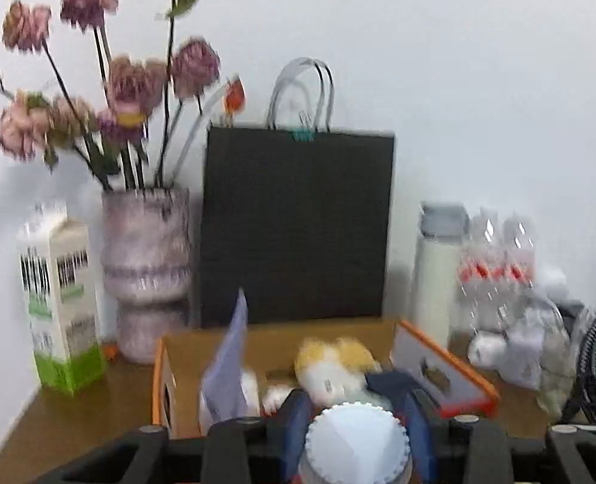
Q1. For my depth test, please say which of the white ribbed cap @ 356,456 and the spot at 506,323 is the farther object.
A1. spot at 506,323

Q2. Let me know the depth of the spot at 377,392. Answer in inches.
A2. 18.8

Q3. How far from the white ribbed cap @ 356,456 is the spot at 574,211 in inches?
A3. 32.1

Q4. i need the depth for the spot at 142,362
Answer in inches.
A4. 23.3

